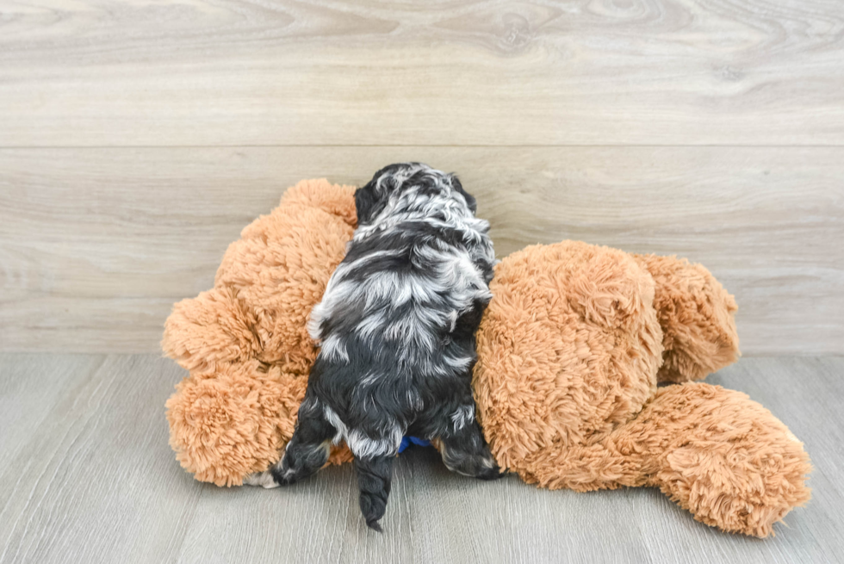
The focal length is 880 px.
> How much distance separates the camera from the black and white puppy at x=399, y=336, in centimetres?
around 65.2 cm
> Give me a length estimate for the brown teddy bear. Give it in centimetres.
around 51.1 cm
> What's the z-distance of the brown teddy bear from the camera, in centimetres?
around 68.2 cm
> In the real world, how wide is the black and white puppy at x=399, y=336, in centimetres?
around 12.8 cm
